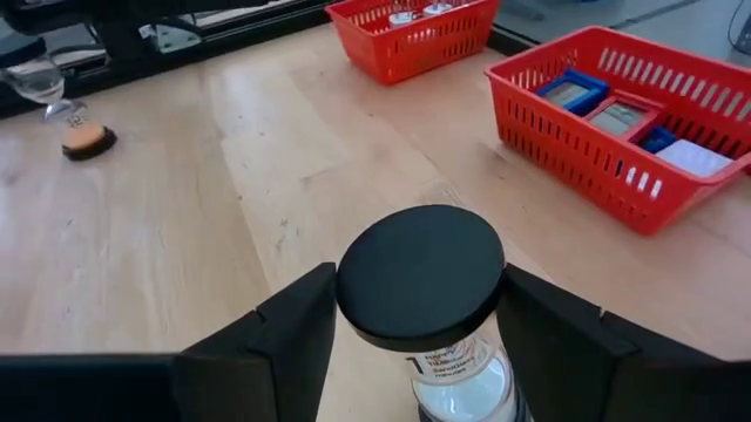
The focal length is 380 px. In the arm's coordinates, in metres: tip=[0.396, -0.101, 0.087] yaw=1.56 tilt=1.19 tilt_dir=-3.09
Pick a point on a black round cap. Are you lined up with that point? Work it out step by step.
Black round cap: at (420, 267)
Going straight down, the gripper lands at: (415, 277)
Offset right in the image: about 0.002 m
Offset up in the image: about -0.002 m
Image right, in the arm's axes = (cos(yaw), sin(yaw)) = (cos(1.56), sin(1.56)) = (0.011, 1.000)
Image up, in the arm's axes = (-sin(yaw), cos(yaw)) = (-1.000, 0.011)
Move = offset right * image right + offset up * image up = 0.002 * (0.011, 1.000) + (-0.002) * (-1.000, 0.011) = (0.002, 0.002) m
New position = tip + move = (0.396, -0.101) + (0.002, 0.002) = (0.398, -0.099) m
Length of the move = sqrt(0.002^2 + 0.002^2) = 0.003 m
Lined up (within 0.02 m)? 0.003 < 0.02, so yes
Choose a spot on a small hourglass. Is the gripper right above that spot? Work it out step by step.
Small hourglass: at (29, 70)
Going straight down, the gripper lands at: (415, 277)
Offset right in the image: about -0.297 m
Offset up in the image: about 0.236 m
Image right, in the arm's axes = (cos(yaw), sin(yaw)) = (cos(1.56), sin(1.56)) = (0.011, 1.000)
Image up, in the arm's axes = (-sin(yaw), cos(yaw)) = (-1.000, 0.011)
Move = offset right * image right + offset up * image up = -0.297 * (0.011, 1.000) + 0.236 * (-1.000, 0.011) = (-0.239, -0.294) m
New position = tip + move = (0.396, -0.101) + (-0.239, -0.294) = (0.157, -0.395) m
Length of the move = sqrt((-0.239)^2 + (-0.294)^2) = 0.379 m
Lined up (within 0.02 m)? 0.379 >= 0.02, so no
